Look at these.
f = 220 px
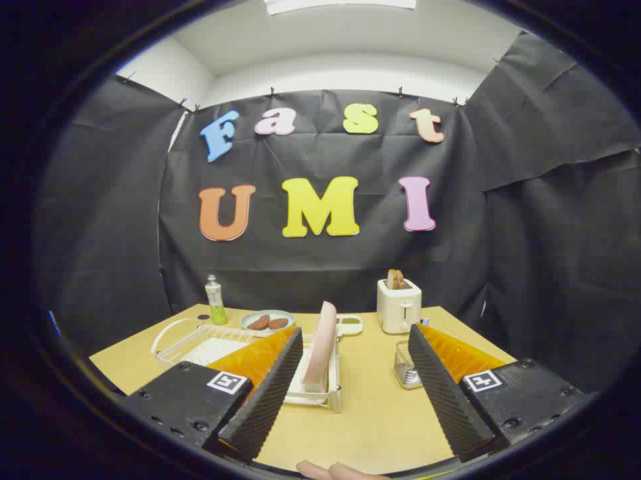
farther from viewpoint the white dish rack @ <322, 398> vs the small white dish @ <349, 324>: small white dish
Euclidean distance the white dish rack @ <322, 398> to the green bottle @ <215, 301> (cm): 60
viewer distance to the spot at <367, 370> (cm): 42
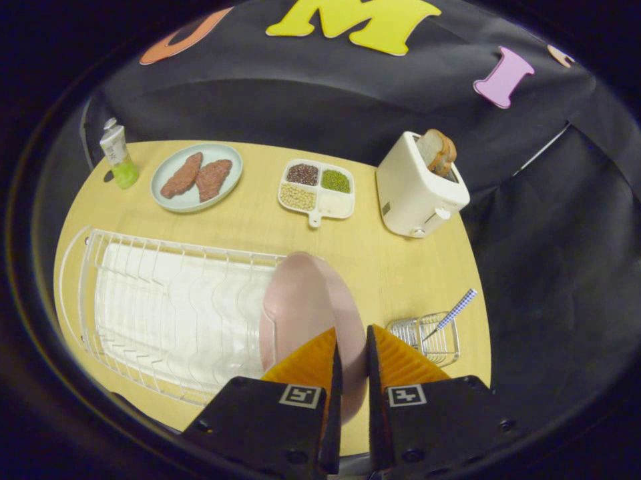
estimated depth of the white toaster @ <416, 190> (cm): 35
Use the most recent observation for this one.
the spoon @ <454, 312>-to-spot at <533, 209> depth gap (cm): 25
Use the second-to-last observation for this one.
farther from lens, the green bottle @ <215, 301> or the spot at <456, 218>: spot at <456, 218>
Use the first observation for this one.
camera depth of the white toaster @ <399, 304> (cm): 60
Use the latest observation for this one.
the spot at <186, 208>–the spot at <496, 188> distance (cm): 110
